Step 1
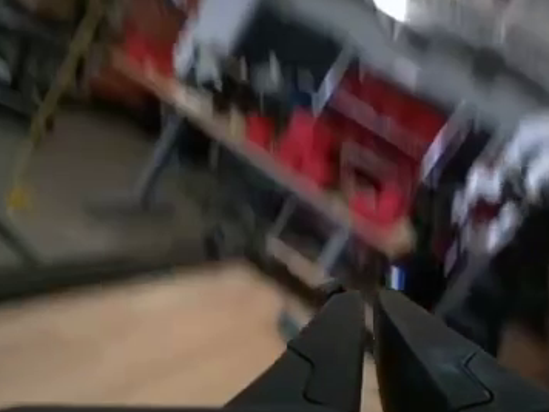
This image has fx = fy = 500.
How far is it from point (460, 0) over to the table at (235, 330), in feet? The actual distance between point (460, 0) and the table at (235, 330) is close to 12.2 ft.
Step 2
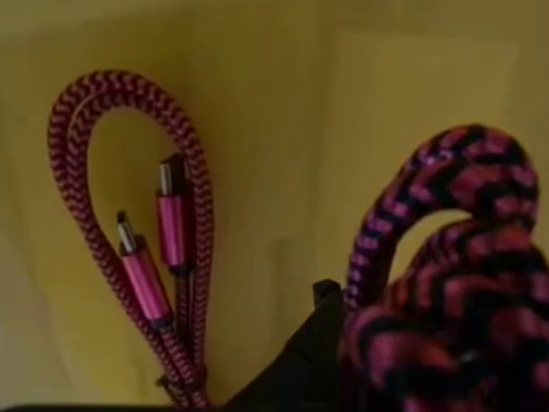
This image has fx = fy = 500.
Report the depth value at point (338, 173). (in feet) Point (338, 173) is at a depth of 0.4 ft.
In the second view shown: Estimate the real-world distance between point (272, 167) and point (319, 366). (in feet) The vector from point (272, 167) to point (319, 366) has a length of 0.2 ft.
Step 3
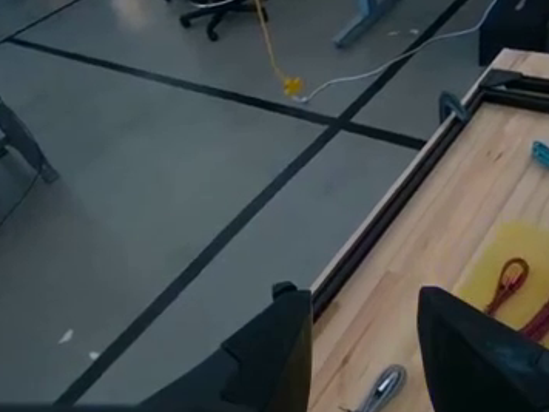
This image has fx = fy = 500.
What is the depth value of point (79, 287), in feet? Relative to the camera, point (79, 287) sits at a depth of 7.3 ft.
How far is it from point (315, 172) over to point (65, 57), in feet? The Euclidean distance from point (315, 172) to point (65, 57) measures 9.3 ft.
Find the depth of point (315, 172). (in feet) The picture puts point (315, 172) at a depth of 7.7 ft.
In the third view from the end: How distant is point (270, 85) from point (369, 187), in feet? The vector from point (369, 187) to point (270, 85) has a length of 4.2 ft.
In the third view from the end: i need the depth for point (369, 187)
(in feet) From where the picture was taken, point (369, 187) is about 8.0 ft away.
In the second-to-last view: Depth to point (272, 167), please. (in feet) As far as I can tell, point (272, 167) is 0.4 ft from the camera.
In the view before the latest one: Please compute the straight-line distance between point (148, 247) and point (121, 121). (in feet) Straight-line distance, point (148, 247) to point (121, 121): 0.1 ft.
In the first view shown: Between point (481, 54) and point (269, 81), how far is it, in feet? The distance separating point (269, 81) and point (481, 54) is roughly 5.2 ft.
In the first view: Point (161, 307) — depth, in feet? Seen from the camera, point (161, 307) lies at a depth of 1.9 ft.
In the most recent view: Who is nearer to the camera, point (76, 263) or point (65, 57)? Between point (76, 263) and point (65, 57), the one more in the foreground is point (76, 263).
